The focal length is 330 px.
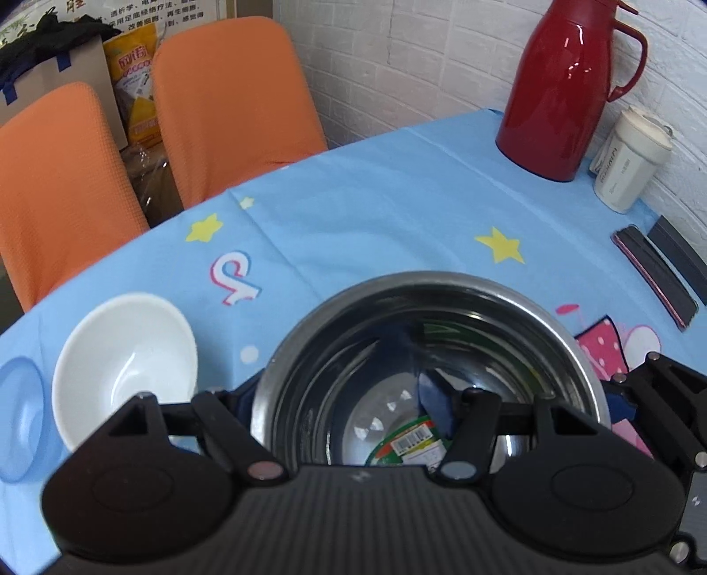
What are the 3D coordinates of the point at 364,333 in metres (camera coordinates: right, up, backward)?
(0.000, -0.016, -0.135)

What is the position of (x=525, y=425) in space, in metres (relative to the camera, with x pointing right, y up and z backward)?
(0.050, -0.041, -0.088)

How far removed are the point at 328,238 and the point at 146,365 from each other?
18.3 cm

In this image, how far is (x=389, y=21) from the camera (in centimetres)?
54.6

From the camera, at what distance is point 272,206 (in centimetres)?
30.5

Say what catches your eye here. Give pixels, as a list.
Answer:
- clear blue bowl (18, 412)

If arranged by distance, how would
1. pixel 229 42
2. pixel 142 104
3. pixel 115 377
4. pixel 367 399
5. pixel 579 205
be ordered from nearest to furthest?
pixel 367 399
pixel 115 377
pixel 579 205
pixel 229 42
pixel 142 104

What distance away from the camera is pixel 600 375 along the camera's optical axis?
21.7cm

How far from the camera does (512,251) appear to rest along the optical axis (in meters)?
0.293

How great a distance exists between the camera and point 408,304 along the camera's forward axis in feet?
0.448

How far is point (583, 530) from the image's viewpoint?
0.036m

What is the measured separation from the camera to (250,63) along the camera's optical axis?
57.8 cm

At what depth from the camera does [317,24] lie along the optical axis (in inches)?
27.82

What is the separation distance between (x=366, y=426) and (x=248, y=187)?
0.912 ft

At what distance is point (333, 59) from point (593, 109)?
2.384ft

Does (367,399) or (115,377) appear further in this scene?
(115,377)

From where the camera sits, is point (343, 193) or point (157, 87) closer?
point (343, 193)

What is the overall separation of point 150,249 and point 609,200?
570 mm
